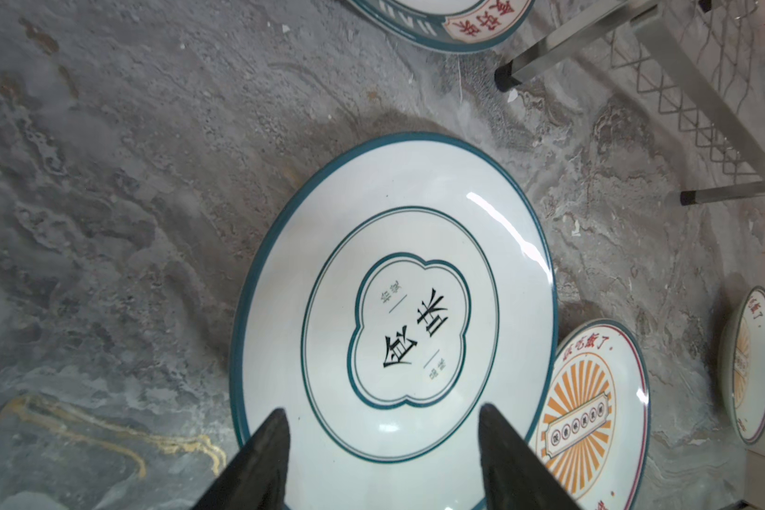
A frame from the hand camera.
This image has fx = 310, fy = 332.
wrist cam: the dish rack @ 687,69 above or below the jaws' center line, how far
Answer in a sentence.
The up/down move of the end effector in its own frame that lines it up with the dish rack @ 687,69 is 9.0 centimeters up.
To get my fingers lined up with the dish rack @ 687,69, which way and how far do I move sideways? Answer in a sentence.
Taken left-right from the claw, the dish rack @ 687,69 is located 16.5 centimeters right.
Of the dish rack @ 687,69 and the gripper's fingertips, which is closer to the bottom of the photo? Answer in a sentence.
The gripper's fingertips are closer to the bottom edge than the dish rack @ 687,69.
